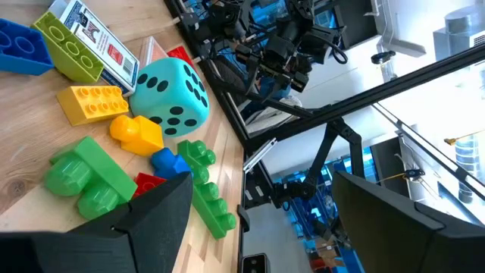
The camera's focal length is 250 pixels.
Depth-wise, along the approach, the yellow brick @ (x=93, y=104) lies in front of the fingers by 13 cm.
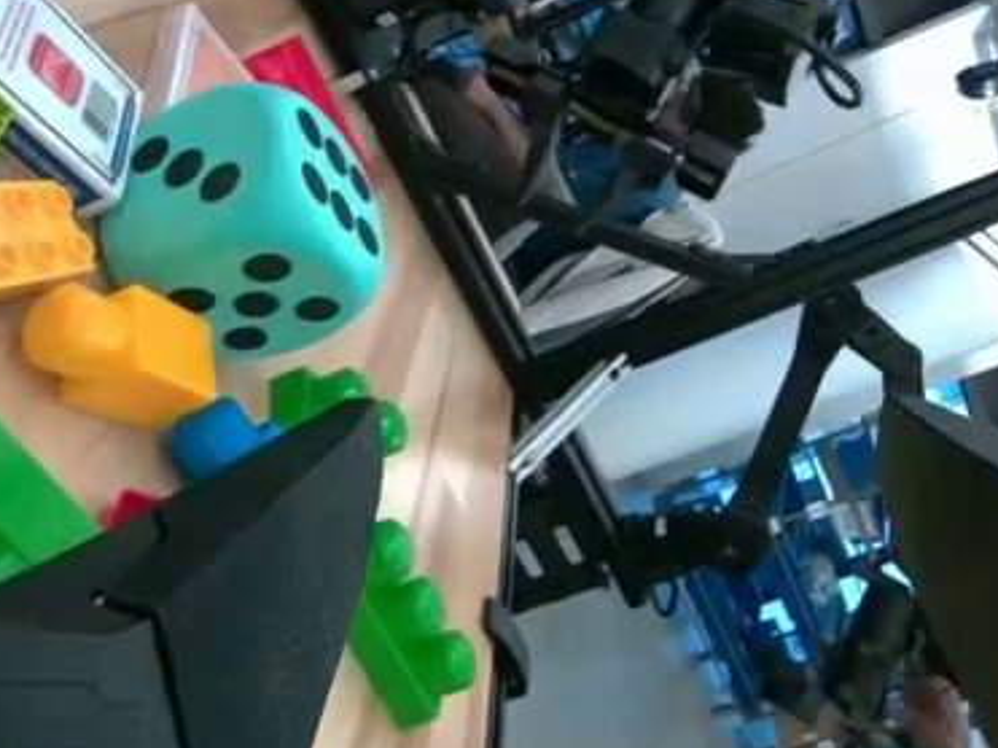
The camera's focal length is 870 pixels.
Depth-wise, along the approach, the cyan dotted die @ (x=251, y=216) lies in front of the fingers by 19 cm.
